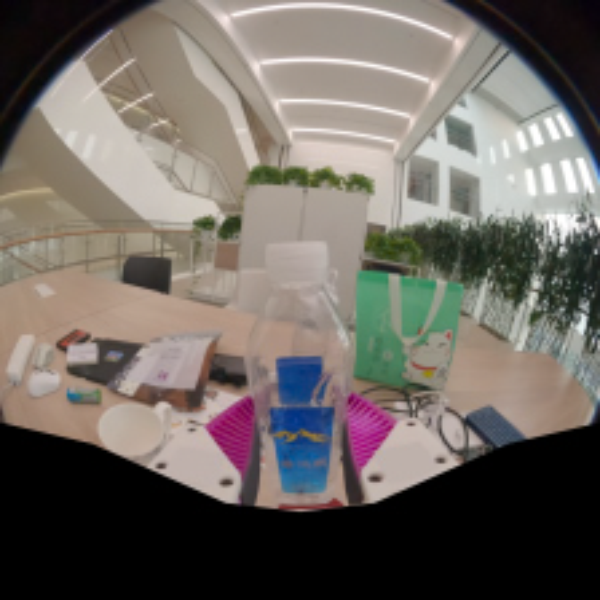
What depth would a depth sensor at the camera report for the tabletop at (162, 317)?
Approximately 0.70 metres
Using depth, how far is the tabletop at (162, 317) from pixel (137, 154)?
Approximately 3.92 metres
nearer the camera? pixel (459, 137) or pixel (137, 154)
Pixel (137, 154)
What depth would a depth sensor at the camera report for pixel (475, 421)?
Approximately 0.32 metres
